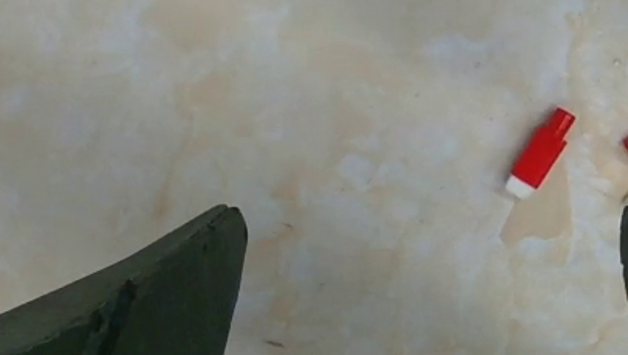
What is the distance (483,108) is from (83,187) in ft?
0.615

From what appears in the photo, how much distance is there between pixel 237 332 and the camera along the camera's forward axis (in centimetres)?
32.4

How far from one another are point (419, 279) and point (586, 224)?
0.076 metres

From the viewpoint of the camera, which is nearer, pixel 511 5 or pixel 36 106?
pixel 511 5

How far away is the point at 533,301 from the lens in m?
0.283

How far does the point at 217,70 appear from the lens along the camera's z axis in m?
0.305

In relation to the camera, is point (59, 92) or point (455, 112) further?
point (59, 92)

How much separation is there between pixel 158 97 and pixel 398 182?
11.4 centimetres

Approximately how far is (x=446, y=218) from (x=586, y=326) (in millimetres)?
76

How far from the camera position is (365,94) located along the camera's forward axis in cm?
28.9

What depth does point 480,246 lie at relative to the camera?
11.24 inches

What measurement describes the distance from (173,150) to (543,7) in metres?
0.174

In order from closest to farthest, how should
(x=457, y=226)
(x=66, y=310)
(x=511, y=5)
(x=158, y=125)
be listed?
(x=66, y=310) < (x=511, y=5) < (x=457, y=226) < (x=158, y=125)

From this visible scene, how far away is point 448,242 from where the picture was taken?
0.289 m

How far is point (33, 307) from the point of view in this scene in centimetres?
9.9

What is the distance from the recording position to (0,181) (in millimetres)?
344

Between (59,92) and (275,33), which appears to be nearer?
(275,33)

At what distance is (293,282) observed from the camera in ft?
1.023

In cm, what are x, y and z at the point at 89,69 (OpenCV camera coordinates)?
(-9.9, -4.9, 32.2)

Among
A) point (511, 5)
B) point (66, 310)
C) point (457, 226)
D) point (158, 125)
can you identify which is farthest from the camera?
point (158, 125)

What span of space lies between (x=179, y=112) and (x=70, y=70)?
55mm

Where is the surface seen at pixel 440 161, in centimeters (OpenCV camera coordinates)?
(5.4, -0.7, 28.4)

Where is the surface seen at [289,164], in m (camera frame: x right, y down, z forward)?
(-0.010, -0.006, 0.303)
